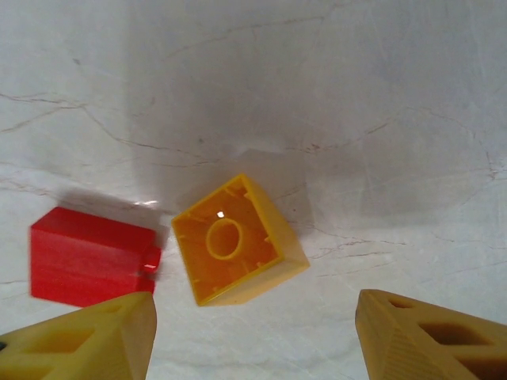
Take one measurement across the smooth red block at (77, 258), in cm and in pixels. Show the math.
True size ≈ 4.5 cm
Edges: (29, 247), (153, 276)
Size in pixels = √((153 - 29)² + (276 - 247)²) = 127 px
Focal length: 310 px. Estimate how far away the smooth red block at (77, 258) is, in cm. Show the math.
Distance = focal length × true size / size in pixels = 310 × 4.5 / 127 = 11.0 cm
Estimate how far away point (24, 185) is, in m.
0.11
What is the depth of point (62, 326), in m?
0.07
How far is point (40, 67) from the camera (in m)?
0.10
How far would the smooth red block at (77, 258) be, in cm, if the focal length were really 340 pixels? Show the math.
Distance = focal length × true size / size in pixels = 340 × 4.5 / 127 = 12.0 cm
